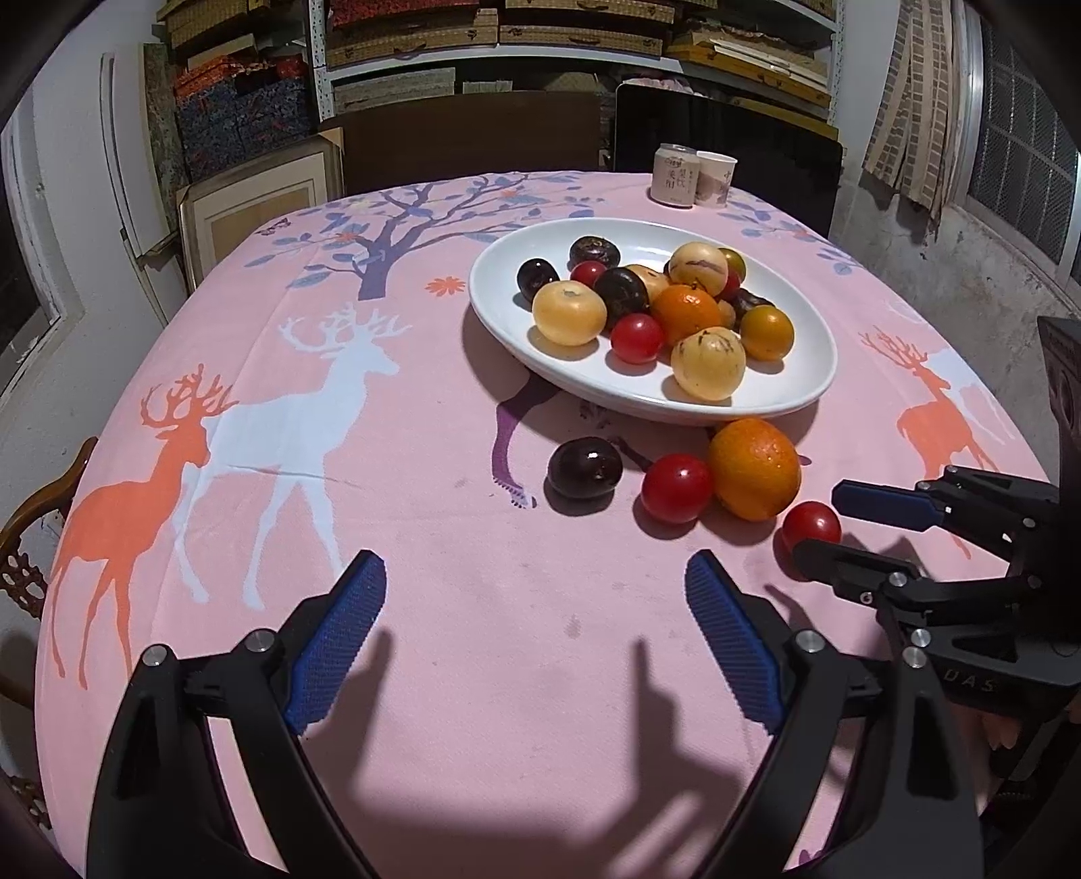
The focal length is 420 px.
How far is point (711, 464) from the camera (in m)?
0.169
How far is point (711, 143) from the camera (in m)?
1.025
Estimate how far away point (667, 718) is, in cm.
12.3
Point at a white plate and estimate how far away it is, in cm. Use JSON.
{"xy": [775, 389], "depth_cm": 22.8}
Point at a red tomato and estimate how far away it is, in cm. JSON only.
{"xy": [677, 486], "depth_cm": 16.3}
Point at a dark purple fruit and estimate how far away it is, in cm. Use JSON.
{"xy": [583, 468], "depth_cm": 17.2}
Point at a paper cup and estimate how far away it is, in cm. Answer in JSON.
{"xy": [715, 175], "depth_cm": 46.8}
